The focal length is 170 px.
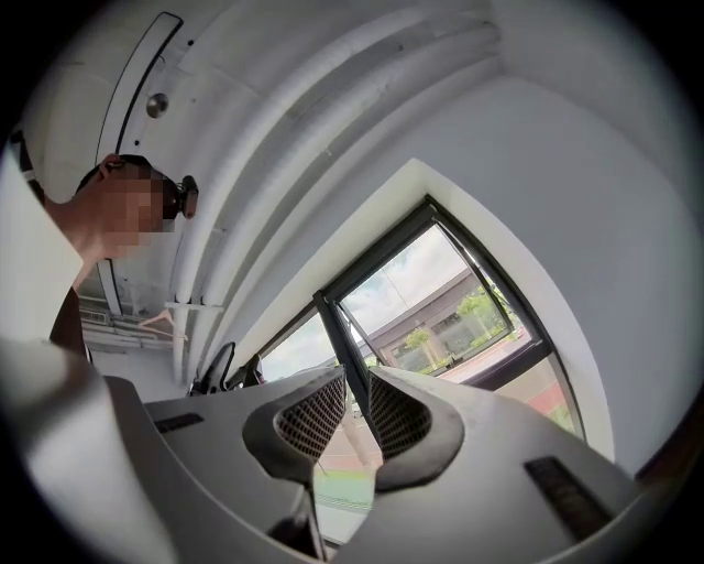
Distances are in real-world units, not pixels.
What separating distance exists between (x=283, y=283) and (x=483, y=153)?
110.7 cm

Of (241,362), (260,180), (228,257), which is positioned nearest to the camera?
(260,180)

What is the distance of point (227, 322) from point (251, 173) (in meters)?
1.283

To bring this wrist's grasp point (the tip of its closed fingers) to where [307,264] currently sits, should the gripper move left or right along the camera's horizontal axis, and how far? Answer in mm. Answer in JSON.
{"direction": "left", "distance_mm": 236}

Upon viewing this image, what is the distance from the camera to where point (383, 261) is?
0.934 metres

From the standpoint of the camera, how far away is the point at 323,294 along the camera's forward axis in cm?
108.5

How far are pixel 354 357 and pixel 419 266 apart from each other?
0.648 metres

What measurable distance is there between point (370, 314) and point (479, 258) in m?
0.707

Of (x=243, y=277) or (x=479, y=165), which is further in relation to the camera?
(x=243, y=277)

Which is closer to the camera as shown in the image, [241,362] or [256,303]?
[256,303]

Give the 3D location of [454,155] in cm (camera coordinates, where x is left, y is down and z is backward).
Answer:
(-37.4, -48.1, -47.5)

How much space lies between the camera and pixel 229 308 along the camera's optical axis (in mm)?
1155

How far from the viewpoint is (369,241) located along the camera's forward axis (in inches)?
35.83

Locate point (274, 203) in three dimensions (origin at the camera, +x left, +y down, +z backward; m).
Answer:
(0.380, -0.383, -0.696)

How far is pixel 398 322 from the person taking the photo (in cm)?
103.3

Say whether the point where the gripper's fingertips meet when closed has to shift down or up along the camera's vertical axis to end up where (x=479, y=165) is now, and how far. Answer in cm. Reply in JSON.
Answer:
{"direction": "up", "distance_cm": 46.3}

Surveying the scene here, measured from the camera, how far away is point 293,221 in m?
0.856

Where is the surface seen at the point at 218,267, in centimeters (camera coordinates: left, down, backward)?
(81.1, -10.2, -82.3)

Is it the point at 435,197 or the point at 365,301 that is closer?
the point at 435,197

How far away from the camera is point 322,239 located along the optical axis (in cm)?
78.0

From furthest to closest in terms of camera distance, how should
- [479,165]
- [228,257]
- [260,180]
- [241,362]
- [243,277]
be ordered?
[241,362]
[243,277]
[228,257]
[260,180]
[479,165]

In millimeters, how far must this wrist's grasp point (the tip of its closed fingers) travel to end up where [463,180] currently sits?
651

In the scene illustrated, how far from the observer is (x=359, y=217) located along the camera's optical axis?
728 millimetres

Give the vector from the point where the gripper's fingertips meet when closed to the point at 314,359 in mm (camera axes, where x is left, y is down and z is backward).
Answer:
(321, 552, -1141)

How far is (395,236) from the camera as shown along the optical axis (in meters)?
0.869

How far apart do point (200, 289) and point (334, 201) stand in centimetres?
111.7

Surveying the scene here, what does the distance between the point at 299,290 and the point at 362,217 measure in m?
0.565
